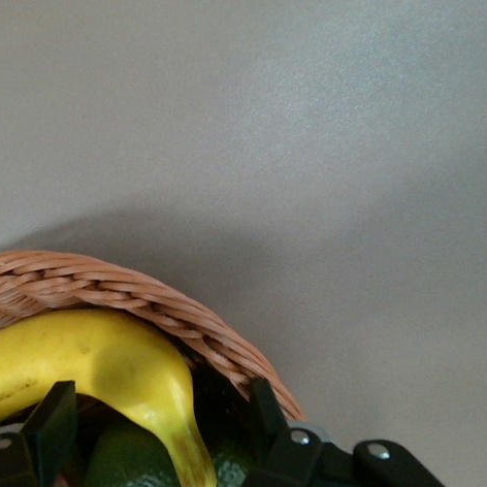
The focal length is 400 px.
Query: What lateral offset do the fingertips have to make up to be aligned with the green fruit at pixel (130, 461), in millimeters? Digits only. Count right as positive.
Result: -12
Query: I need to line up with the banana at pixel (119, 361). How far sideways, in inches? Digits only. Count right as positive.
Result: -0.6
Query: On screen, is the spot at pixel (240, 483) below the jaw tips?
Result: yes
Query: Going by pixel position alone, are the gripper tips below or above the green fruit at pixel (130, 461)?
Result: above
